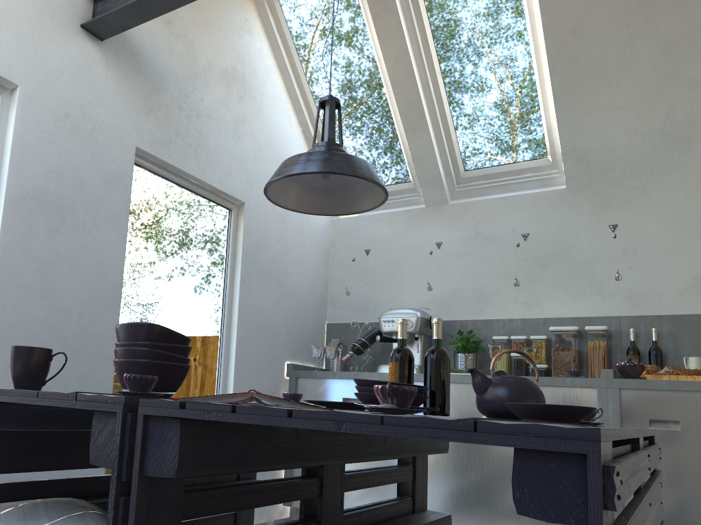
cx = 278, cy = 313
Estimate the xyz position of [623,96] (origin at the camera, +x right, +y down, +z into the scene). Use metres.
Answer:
(2.07, -1.28, 3.54)

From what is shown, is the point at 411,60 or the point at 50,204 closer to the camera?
the point at 50,204

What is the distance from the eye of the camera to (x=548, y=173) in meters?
4.11

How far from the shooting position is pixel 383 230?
473 cm

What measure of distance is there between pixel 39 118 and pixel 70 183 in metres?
0.31

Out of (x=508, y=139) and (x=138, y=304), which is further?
(x=508, y=139)

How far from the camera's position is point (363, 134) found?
4601 mm

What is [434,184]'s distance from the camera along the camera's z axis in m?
4.41

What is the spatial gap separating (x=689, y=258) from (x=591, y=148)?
880 millimetres

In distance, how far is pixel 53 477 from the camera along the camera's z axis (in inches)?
108

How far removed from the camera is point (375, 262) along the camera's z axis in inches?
186

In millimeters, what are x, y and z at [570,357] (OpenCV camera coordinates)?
(1822, 271, 3716)

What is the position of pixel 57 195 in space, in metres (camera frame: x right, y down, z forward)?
(-1.02, -0.56, 2.81)

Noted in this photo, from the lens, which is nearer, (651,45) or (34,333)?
(34,333)

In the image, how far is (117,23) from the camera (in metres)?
2.91

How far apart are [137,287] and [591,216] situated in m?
2.92

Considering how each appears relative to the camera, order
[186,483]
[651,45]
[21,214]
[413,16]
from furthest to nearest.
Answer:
[413,16] > [651,45] > [21,214] > [186,483]

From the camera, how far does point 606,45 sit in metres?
3.41

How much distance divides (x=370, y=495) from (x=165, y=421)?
305 cm

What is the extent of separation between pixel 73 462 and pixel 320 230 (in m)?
3.30

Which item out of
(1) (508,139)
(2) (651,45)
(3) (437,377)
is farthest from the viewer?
(1) (508,139)

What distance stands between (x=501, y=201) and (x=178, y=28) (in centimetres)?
245

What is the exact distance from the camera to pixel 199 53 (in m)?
3.70
